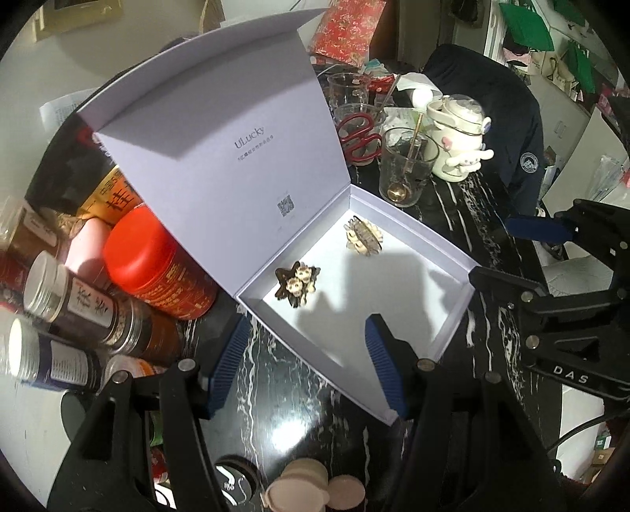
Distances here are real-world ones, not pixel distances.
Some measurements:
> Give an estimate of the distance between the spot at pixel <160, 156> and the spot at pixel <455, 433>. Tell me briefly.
Roughly 449 mm.
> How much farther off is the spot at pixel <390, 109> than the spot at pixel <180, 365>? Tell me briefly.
439 mm farther.
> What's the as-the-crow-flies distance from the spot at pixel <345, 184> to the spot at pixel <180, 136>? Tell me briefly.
~230 mm
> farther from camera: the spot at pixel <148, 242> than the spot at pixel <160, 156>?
Yep
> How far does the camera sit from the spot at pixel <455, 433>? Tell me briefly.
Estimated at 205 mm.
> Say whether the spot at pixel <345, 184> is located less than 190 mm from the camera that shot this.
Nope
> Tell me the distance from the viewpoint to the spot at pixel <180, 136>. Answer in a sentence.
The camera is 166 mm from the spot at pixel <180, 136>.
